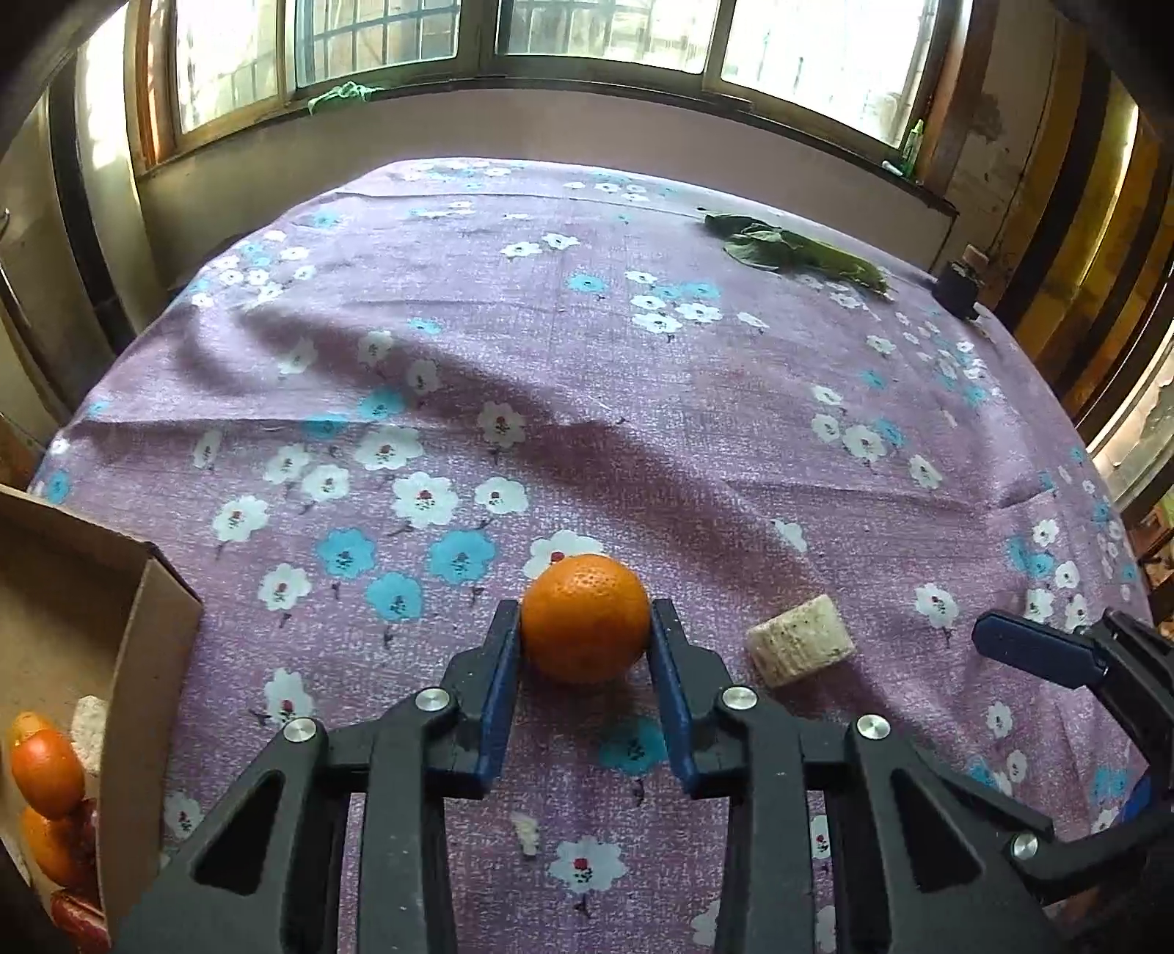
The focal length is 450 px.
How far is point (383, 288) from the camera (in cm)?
24.1
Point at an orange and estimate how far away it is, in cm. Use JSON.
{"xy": [585, 614], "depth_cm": 10.6}
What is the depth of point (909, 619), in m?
0.14
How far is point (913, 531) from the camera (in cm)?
17.1
